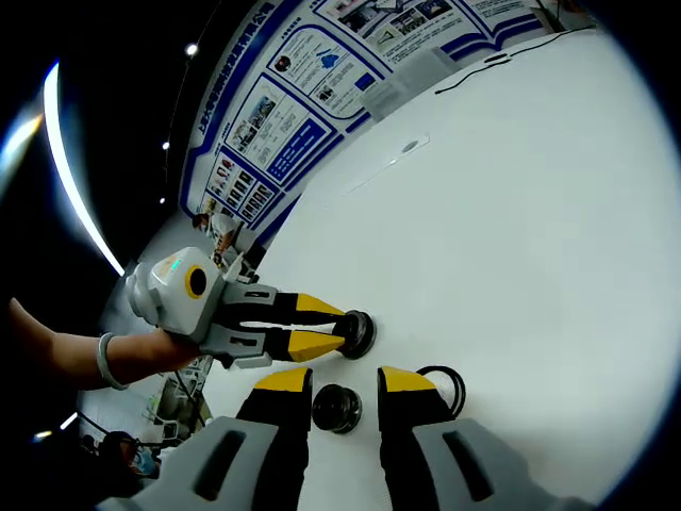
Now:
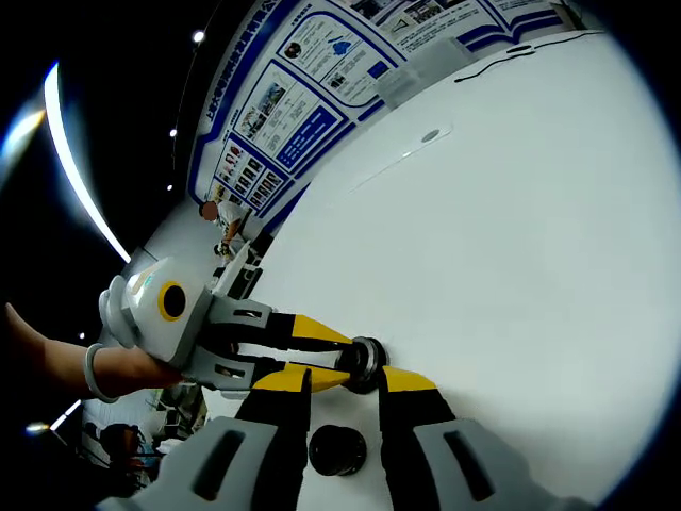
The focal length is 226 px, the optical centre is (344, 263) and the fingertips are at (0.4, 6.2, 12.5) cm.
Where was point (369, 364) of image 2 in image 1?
[359, 330]
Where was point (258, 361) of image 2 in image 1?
[268, 331]
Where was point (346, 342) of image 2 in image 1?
[340, 314]
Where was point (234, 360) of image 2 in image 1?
[247, 332]
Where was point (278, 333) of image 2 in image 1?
[283, 309]
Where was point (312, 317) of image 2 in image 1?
[312, 295]
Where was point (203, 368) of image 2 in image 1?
[219, 341]
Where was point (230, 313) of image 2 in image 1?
[241, 295]
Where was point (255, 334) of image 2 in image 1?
[264, 311]
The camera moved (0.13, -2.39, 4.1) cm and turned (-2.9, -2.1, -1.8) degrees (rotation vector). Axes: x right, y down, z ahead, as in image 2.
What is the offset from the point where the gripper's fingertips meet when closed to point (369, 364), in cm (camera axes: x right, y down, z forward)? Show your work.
Match in image 1: (359, 330)
Lens distortion: too large to triangulate
Depth by eye ≈ 14.5 cm
Right of the camera ≈ 1.7 cm
Down from the camera ≈ 7.0 cm
Offset = (right, down, depth) − fingertips = (1.7, 7.0, 14.5) − (0.4, 6.2, 12.5) = (1.3, 0.8, 2.0) cm
If I closed now, would that point be between the fingertips? no
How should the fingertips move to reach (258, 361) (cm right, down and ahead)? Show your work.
Match in image 1: (268, 331)
Lens distortion: too large to triangulate
Depth by eye ≈ 14.3 cm
Right of the camera ≈ -6.2 cm
Down from the camera ≈ 7.0 cm
Offset = (right, down, depth) − fingertips = (-6.2, 7.0, 14.3) − (0.4, 6.2, 12.5) = (-6.6, 0.8, 1.8) cm
If I closed now, would that point be between the fingertips? no
